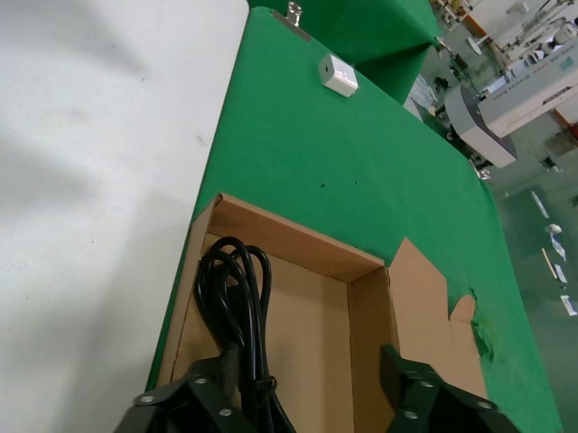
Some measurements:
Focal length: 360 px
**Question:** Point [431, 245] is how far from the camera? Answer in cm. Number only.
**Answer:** 51.0

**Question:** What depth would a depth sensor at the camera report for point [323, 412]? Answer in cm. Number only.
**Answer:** 27.7

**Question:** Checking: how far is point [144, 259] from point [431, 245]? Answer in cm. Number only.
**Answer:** 40.0

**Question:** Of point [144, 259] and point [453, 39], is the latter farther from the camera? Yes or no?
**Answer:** yes

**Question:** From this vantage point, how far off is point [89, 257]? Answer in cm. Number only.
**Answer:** 23.2

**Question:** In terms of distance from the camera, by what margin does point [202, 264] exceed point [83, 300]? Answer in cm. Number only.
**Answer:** 4.8

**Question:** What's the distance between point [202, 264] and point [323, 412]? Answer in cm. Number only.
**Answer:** 15.1

